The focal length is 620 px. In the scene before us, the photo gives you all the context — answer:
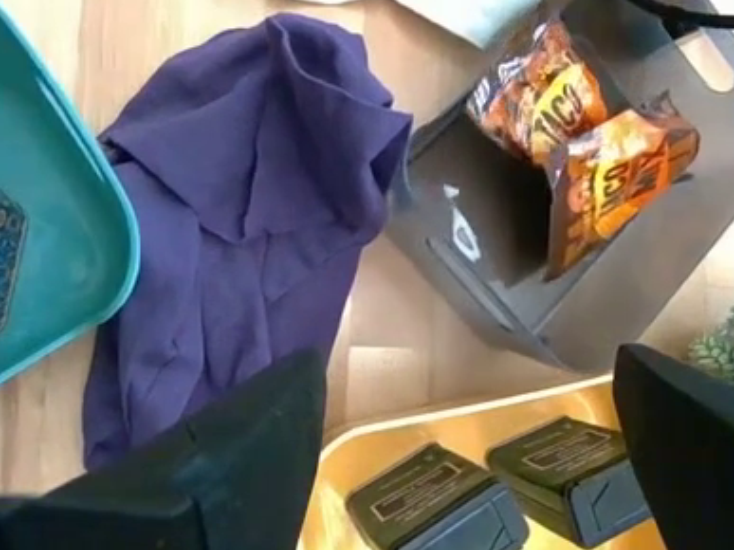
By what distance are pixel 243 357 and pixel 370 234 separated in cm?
8.1

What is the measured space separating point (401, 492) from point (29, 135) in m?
0.242

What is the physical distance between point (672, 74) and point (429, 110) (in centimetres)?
14.2

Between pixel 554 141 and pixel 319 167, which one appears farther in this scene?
pixel 554 141

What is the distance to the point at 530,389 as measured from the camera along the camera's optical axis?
0.351 meters

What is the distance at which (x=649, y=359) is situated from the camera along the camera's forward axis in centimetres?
9.5

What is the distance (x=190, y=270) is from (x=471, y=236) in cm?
16.2

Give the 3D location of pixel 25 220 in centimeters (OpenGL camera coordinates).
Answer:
(-15.7, 2.5, -29.4)

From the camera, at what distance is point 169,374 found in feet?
0.854

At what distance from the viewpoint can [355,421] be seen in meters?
0.321

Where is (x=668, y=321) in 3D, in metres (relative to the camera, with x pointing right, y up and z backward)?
(0.193, -0.030, -0.380)

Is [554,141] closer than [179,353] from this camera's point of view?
No

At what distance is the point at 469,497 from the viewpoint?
255mm

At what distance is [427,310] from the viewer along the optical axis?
1.118 feet

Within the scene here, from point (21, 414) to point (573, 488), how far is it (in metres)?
0.252

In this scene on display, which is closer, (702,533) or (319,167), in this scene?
(702,533)

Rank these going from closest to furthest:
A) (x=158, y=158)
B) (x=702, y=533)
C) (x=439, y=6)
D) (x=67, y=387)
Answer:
(x=702, y=533) → (x=158, y=158) → (x=67, y=387) → (x=439, y=6)

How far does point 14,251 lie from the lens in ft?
0.931

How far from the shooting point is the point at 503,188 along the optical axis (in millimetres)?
356

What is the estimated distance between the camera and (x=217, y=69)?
275 mm

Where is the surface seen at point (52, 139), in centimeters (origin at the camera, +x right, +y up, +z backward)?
(-14.5, 6.3, -29.4)

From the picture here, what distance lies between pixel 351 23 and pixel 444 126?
77 mm

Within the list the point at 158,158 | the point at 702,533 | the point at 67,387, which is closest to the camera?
the point at 702,533
